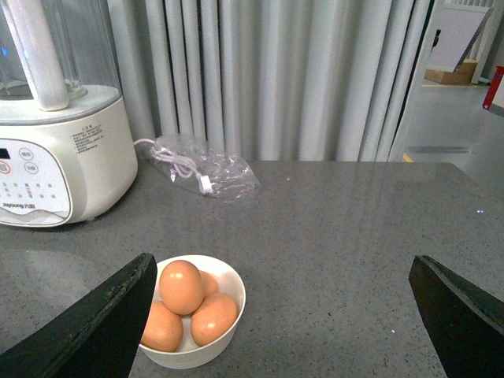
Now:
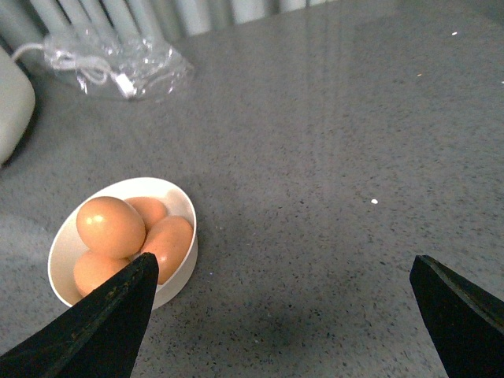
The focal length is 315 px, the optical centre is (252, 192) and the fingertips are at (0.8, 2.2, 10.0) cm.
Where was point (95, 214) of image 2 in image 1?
[177, 271]
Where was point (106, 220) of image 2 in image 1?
[182, 279]
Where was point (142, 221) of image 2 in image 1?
[203, 289]
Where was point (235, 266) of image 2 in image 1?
[262, 352]
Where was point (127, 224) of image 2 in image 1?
[194, 288]
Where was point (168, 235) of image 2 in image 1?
[220, 307]
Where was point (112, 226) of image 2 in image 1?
[184, 286]
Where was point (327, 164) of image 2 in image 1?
[355, 288]
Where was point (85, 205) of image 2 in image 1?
[173, 262]
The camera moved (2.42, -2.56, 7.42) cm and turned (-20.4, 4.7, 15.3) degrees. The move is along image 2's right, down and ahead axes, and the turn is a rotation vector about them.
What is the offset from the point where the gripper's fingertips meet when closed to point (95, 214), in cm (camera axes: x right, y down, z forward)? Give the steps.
Match in image 1: (177, 271)
Lens distortion: small
Without the rotation = (177, 271) rotated by (20.4, -4.7, -15.3) degrees = (161, 179)
Disparity in x = 161 - 95 = 66 px
Pixels from centre = 161 - 252 = -91 px
Depth = (focal length * move right - pixels from centre * move ahead) / disparity = (315 * 2.42 - (-91) * 7.42) / 66 = (762.3 - (-675.22)) / 66 = 1437.52 / 66 = 21.8 cm
Right of the camera = (x - centre x) * depth / focal length = (95 - 252) * 21.8 / 315 = -10.9 cm
Down from the camera = (y - centre y) * depth / focal length = (214 - 192) * 21.8 / 315 = 1.5 cm
Offset = (right, down, depth) - fingertips = (-10.9, 1.5, 21.8) - (0.8, 2.2, 10.0) = (-11.7, -0.7, 11.8) cm
Would the fingertips close on that exact spot? no
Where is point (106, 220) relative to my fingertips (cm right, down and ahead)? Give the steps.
Match in image 1: (182, 279)
Lens distortion: small
Without the rotation = (182, 279) rotated by (20.4, -4.7, -15.3) degrees = (168, 185)
Disparity in x = 168 - 106 = 62 px
Pixels from centre = 168 - 252 = -84 px
Depth = (focal length * move right - pixels from centre * move ahead) / disparity = (315 * 2.42 - (-84) * 7.42) / 62 = (762.3 - (-623.28)) / 62 = 1385.58 / 62 = 22.3 cm
Right of the camera = (x - centre x) * depth / focal length = (106 - 252) * 22.3 / 315 = -10.3 cm
Down from the camera = (y - centre y) * depth / focal length = (220 - 192) * 22.3 / 315 = 2.0 cm
Offset = (right, down, depth) - fingertips = (-10.3, 2.0, 22.3) - (0.8, 2.2, 10.0) = (-11.1, -0.2, 12.3) cm
Would the fingertips close on that exact spot? no
